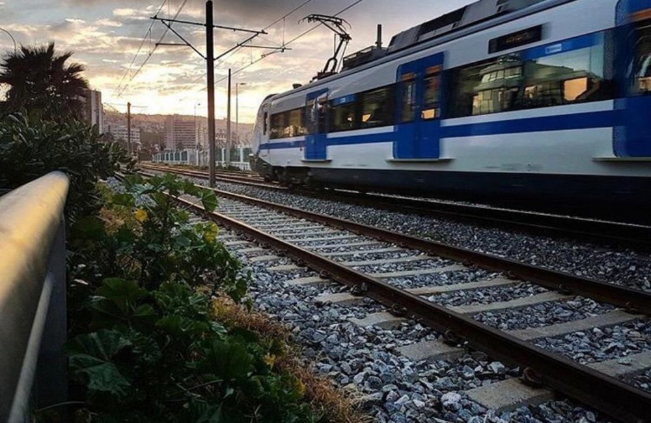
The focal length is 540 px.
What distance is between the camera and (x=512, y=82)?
24.7ft

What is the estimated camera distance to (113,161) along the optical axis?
429cm

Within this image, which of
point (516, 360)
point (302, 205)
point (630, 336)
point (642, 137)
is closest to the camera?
point (516, 360)

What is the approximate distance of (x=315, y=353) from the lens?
351 centimetres

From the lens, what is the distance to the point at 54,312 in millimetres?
1756

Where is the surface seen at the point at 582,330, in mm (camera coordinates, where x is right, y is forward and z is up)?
(1876, 3939, -870)

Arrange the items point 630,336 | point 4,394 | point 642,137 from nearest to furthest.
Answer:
point 4,394 < point 630,336 < point 642,137

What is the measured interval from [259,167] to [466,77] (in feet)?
37.5

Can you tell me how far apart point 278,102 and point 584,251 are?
38.1ft

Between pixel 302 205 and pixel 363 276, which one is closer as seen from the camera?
pixel 363 276

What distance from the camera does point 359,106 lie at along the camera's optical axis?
1160 cm

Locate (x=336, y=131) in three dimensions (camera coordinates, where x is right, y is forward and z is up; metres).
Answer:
(0.27, 12.66, 1.87)

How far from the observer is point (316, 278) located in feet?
18.1

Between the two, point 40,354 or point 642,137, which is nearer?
point 40,354

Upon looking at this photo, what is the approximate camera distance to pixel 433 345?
3.61 metres

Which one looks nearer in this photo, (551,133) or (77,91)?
(551,133)

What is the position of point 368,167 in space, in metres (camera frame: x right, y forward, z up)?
(0.90, 11.27, 0.92)

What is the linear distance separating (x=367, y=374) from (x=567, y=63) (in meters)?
5.32

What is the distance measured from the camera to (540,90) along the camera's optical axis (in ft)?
23.4

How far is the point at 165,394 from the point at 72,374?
0.43m

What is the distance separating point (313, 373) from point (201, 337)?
3.44 ft

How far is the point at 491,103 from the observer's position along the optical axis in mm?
7949

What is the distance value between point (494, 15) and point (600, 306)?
539 cm
